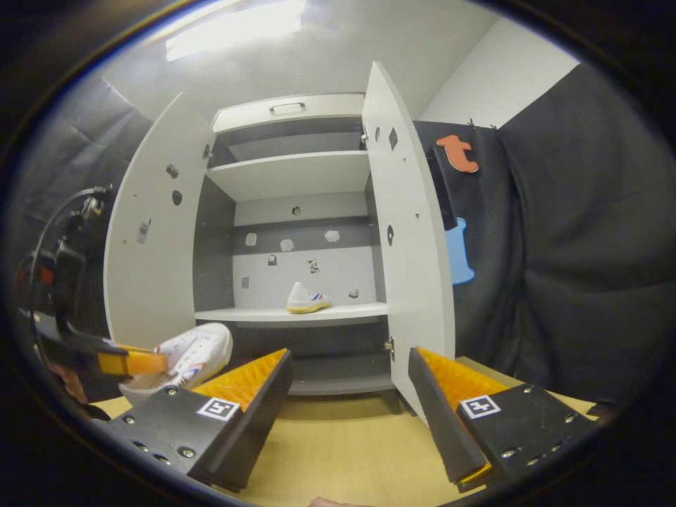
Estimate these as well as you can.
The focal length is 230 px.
Using depth, how far is the surface at (x=310, y=252) from the shelved shoe @ (x=307, y=298)?
Answer: 320 millimetres
The shelved shoe @ (x=307, y=298) — depth?
Answer: 488 millimetres
How far is the surface at (x=465, y=248) from me, looking through this camera?
Answer: 850 millimetres
Let me know the depth of the surface at (x=190, y=212).
Answer: 478 millimetres
Now determine: the surface at (x=390, y=196) or the surface at (x=422, y=219), which is farther from the camera?
Answer: the surface at (x=390, y=196)
Does the surface at (x=310, y=252) fall at a range of less than 1000 millimetres from the camera? (yes/no)
Answer: yes
